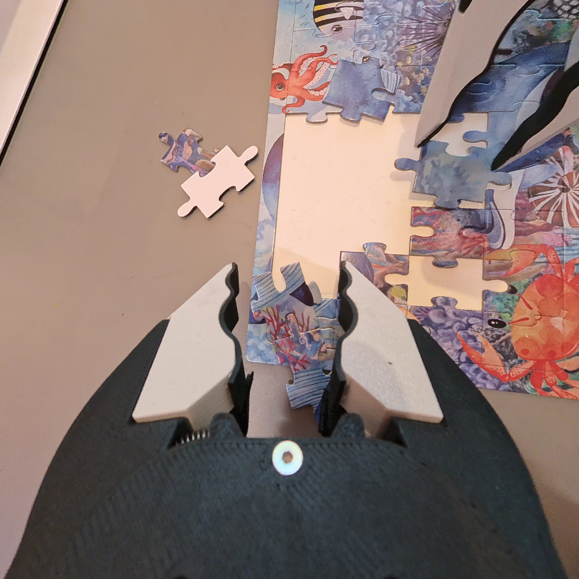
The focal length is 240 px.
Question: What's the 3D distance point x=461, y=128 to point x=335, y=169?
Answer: 90 millimetres

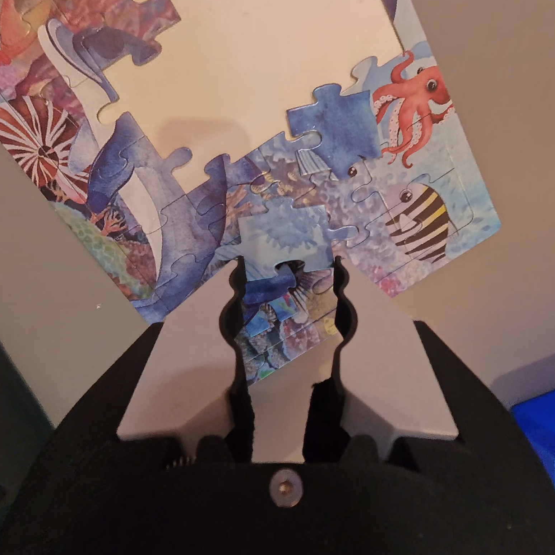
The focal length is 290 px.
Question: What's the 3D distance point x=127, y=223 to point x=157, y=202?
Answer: 21 millimetres

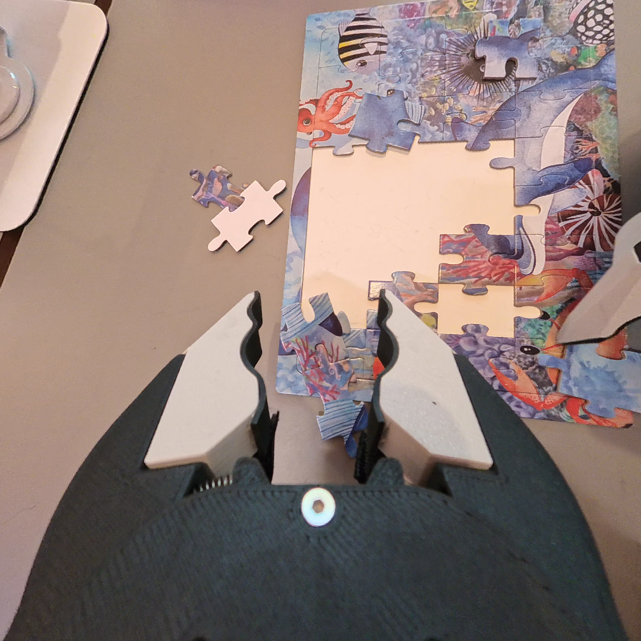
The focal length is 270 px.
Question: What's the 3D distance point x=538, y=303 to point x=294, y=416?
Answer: 175 millimetres

